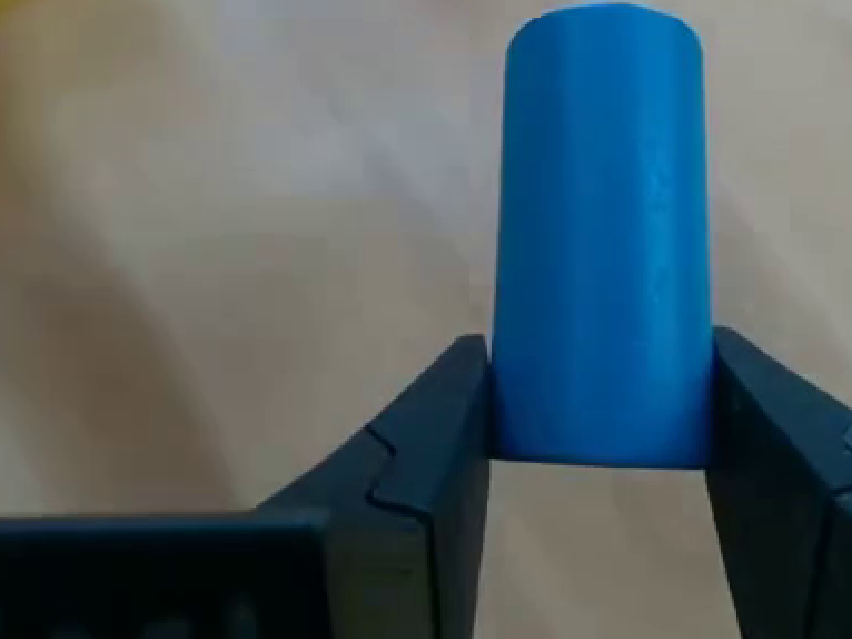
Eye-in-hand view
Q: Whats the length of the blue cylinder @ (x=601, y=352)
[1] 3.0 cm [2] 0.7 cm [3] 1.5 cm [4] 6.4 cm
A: [4] 6.4 cm
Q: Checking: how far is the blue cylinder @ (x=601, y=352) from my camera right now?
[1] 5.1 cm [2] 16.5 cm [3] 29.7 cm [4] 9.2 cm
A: [4] 9.2 cm
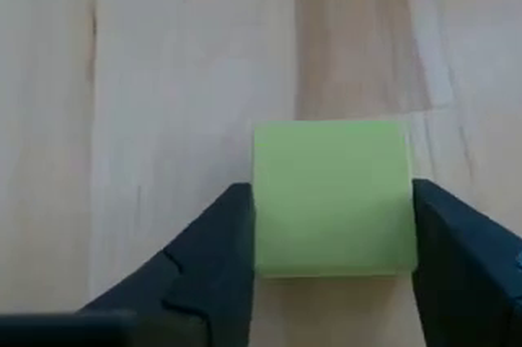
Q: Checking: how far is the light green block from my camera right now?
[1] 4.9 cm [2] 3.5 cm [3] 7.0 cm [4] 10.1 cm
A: [4] 10.1 cm
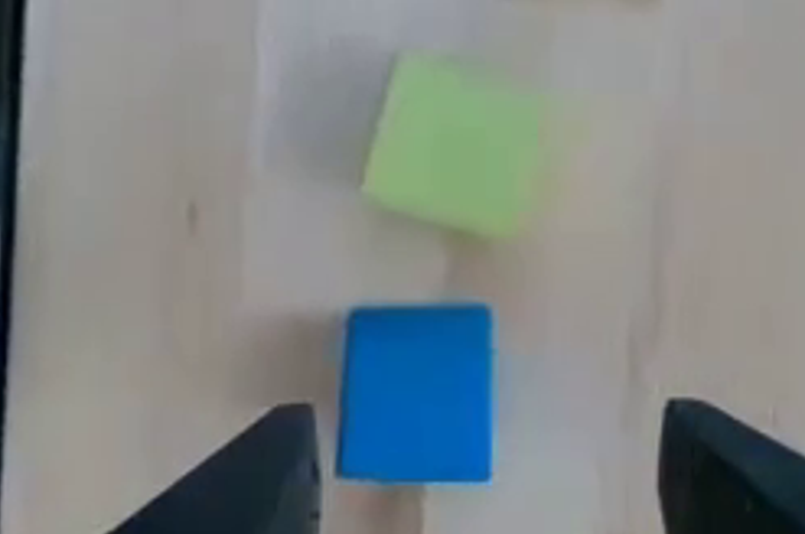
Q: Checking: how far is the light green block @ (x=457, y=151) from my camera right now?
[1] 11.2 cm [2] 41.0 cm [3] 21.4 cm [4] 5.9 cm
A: [3] 21.4 cm
